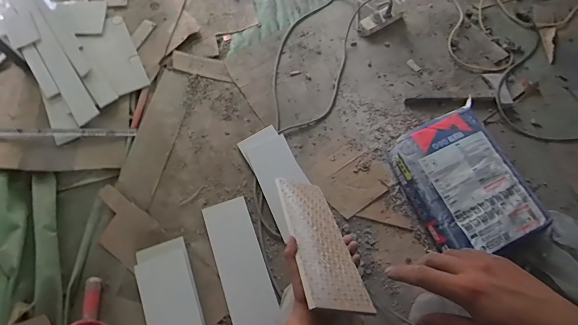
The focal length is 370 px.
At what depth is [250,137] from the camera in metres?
1.177

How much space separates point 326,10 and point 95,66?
2.684 ft

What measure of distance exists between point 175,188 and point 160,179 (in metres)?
0.054

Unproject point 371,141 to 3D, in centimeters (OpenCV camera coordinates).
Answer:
(26.1, -6.6, 116.2)

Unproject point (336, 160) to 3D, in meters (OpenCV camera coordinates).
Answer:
(0.144, -0.005, 1.128)

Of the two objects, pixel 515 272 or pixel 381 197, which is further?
pixel 381 197

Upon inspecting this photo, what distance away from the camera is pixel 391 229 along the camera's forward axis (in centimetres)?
105.8

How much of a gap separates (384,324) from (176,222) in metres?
0.625

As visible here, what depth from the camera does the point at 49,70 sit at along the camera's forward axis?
1173mm

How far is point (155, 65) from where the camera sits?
1225 millimetres

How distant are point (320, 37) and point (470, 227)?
2.642ft

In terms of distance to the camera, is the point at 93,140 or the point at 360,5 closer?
the point at 93,140

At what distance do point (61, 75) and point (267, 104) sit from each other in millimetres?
655

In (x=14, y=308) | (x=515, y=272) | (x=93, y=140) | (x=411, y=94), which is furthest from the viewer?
(x=411, y=94)

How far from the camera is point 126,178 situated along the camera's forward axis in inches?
42.15

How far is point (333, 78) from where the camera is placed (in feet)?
4.097

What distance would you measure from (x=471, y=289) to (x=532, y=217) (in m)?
0.785

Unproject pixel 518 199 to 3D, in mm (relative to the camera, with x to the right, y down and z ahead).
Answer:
(630, 100, 1012)

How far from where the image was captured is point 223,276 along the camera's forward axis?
963 millimetres

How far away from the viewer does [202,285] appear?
968mm

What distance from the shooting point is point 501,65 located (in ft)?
4.293

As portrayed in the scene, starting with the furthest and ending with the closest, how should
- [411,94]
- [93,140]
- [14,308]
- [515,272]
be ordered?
1. [411,94]
2. [93,140]
3. [14,308]
4. [515,272]

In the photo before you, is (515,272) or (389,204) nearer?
(515,272)
